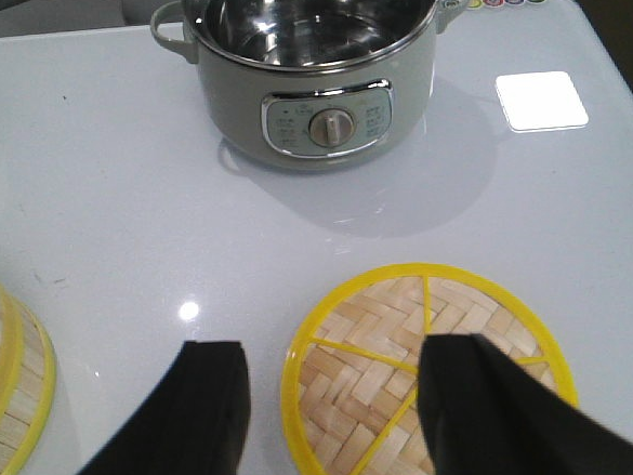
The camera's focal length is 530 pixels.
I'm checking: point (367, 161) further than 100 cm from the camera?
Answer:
No
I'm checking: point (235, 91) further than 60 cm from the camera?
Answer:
No
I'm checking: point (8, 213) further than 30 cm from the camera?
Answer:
Yes
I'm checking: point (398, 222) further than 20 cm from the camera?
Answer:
Yes
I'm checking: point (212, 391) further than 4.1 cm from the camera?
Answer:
Yes
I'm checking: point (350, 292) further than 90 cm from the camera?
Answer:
No
